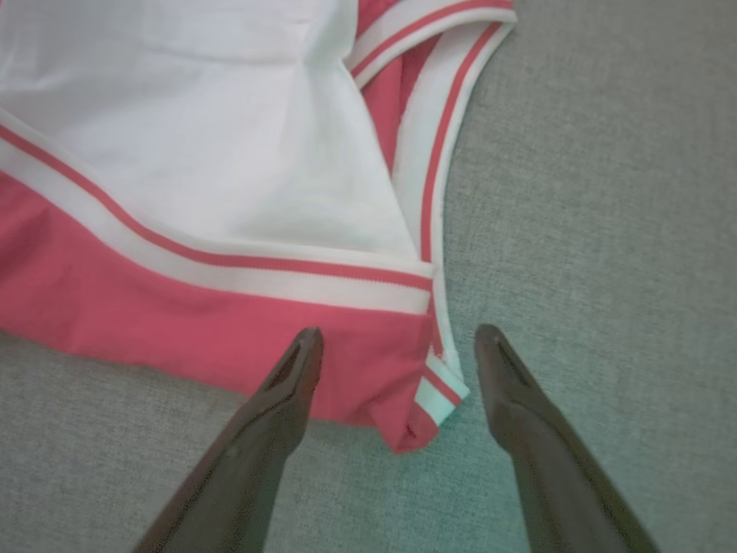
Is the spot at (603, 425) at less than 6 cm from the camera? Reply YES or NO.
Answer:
NO
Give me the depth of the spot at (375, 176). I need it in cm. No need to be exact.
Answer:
Maybe 12 cm.
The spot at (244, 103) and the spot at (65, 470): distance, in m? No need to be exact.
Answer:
About 0.14 m, straight-line.
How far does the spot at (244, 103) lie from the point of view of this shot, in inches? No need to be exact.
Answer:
The depth is 5 in.
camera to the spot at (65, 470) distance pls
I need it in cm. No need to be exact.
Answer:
13 cm, roughly.
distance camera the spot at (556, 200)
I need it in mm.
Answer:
Estimated at 142 mm.
